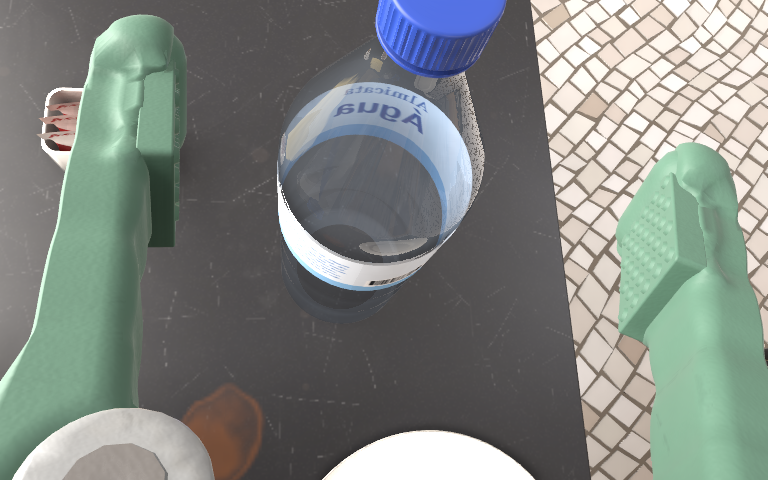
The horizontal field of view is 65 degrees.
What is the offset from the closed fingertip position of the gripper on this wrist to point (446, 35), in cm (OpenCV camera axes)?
(0.7, -2.8, 1.4)

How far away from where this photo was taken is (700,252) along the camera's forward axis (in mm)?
106

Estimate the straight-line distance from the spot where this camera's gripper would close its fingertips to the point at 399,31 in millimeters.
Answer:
37

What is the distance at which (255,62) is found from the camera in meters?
0.481

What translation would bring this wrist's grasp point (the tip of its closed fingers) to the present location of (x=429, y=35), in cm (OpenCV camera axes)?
(0.3, -2.8, 1.5)

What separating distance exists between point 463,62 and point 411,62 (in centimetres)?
1.4

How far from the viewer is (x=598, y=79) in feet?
4.702

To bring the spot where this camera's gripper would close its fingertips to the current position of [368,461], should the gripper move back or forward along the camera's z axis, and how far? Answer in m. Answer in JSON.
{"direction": "forward", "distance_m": 0.263}

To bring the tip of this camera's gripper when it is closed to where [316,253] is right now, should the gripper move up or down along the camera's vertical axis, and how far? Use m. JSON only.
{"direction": "down", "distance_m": 0.029}

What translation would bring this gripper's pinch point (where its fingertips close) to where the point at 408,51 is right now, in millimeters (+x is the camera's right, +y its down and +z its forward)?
(-2, -27, 24)

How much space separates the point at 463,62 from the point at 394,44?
0.064 ft

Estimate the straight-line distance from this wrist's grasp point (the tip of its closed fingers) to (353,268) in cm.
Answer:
13.9

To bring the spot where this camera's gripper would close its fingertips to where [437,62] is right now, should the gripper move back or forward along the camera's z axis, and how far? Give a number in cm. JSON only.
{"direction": "forward", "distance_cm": 2.5}

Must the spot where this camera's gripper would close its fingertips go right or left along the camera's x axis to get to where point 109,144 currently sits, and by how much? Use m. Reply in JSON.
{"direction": "left", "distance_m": 0.051}

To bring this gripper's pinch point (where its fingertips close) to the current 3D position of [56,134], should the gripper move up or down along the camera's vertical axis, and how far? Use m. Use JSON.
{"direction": "up", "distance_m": 0.044}

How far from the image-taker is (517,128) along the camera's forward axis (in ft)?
1.649

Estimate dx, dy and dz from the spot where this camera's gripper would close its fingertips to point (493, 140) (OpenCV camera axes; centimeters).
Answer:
(8.2, -6.0, 36.2)

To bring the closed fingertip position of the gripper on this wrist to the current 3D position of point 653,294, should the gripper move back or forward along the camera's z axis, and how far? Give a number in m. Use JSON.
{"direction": "back", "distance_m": 0.024}

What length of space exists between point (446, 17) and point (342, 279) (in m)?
0.164

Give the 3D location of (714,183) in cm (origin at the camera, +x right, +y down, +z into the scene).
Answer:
(6.7, -1.1, 12.1)
